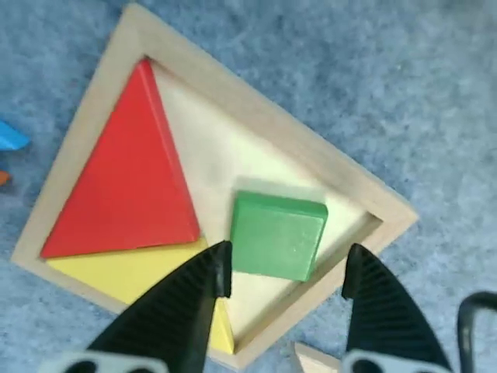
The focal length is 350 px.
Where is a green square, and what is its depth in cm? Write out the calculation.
Location: (277, 235)
Edges: (230, 229), (319, 243)
Apparent size = sqrt((319 - 230)^2 + (243 - 229)^2) = 90 px
Actual size ≈ 3.5 cm
Depth = focal length * actual size / apparent size = 350 * 3.5 / 90 = 13.6 cm
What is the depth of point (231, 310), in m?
0.17
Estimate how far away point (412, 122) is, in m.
0.12
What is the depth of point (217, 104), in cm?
11.9
